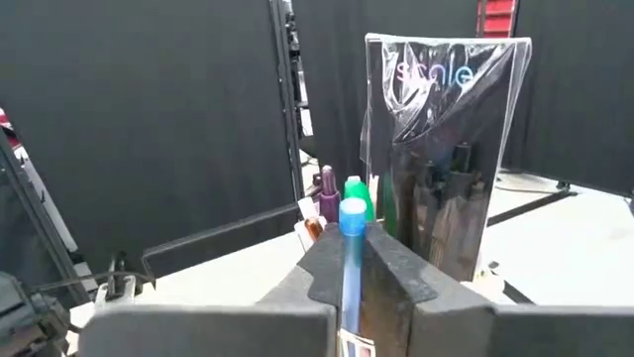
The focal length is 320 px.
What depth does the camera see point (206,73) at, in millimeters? about 1049 mm
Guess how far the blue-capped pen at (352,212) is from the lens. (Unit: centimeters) about 9.9 cm
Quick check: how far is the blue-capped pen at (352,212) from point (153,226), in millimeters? about 1227 mm
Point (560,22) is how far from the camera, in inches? about 71.6 in
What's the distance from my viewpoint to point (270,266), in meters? about 0.305 m
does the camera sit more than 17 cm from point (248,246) yep
